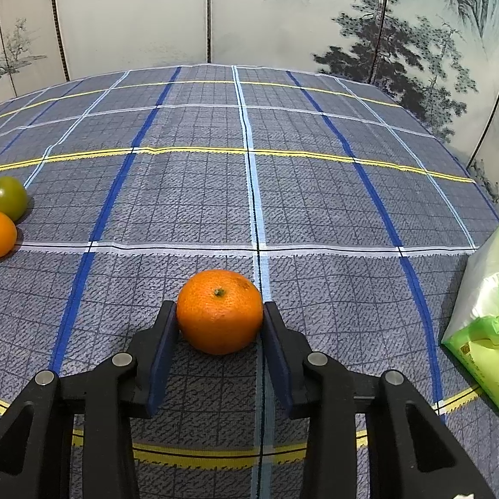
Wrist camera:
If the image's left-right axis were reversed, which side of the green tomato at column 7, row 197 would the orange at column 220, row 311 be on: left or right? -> Left
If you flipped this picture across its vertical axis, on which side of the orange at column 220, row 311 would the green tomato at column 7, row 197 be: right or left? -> Right
